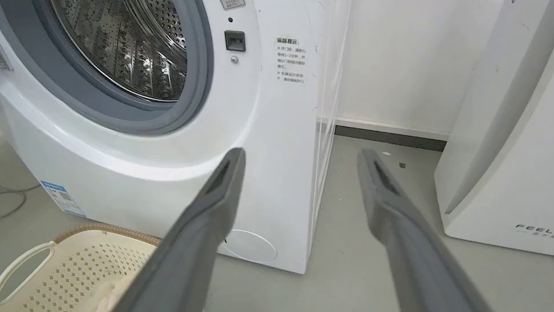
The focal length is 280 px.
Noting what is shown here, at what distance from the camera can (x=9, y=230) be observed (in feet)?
2.368

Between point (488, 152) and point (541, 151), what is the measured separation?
0.288 feet

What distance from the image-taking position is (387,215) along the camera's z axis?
0.082 meters

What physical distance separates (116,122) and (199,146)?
145 millimetres

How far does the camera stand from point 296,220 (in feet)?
1.505

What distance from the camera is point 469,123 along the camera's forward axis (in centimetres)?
55.7

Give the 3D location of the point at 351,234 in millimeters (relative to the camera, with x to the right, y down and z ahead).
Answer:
(176, 184, 670)

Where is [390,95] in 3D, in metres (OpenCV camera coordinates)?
(0.333, -0.178, 0.797)

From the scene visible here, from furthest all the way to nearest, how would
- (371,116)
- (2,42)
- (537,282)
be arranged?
1. (371,116)
2. (537,282)
3. (2,42)

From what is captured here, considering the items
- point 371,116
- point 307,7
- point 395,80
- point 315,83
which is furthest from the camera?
point 371,116

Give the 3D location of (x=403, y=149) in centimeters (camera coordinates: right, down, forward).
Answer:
(40.9, -2.2, 88.4)

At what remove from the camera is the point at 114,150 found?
0.513 m

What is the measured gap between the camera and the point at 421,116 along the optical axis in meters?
0.806

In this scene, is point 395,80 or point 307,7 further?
point 395,80

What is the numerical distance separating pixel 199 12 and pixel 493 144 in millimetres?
534

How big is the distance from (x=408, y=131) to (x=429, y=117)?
0.252 ft

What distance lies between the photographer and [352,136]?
36.78 inches

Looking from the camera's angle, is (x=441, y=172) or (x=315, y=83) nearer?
(x=315, y=83)

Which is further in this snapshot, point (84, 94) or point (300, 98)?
point (84, 94)

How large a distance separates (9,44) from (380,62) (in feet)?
2.506

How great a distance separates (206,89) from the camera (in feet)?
1.202

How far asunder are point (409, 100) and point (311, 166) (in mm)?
563

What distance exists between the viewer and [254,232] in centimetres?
51.7
